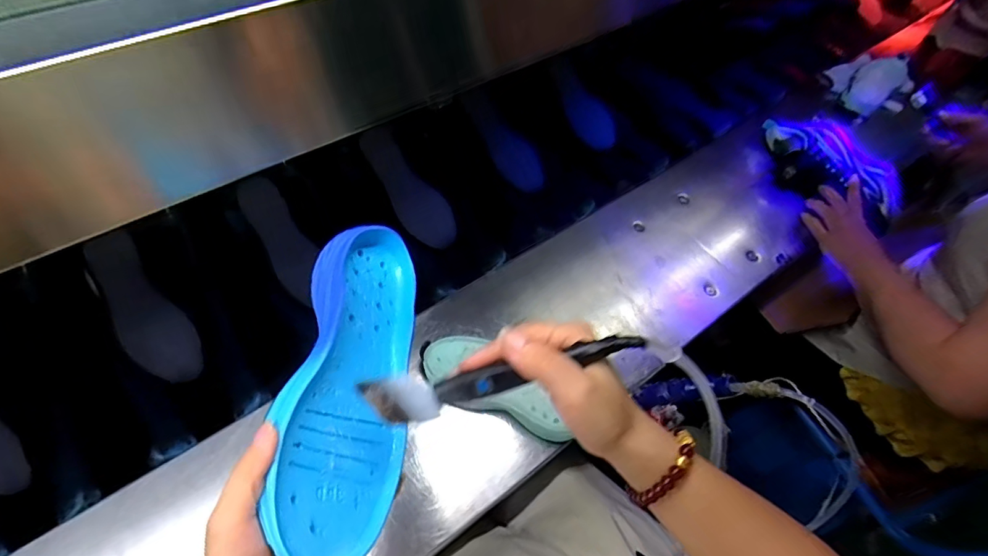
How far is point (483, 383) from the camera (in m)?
0.27
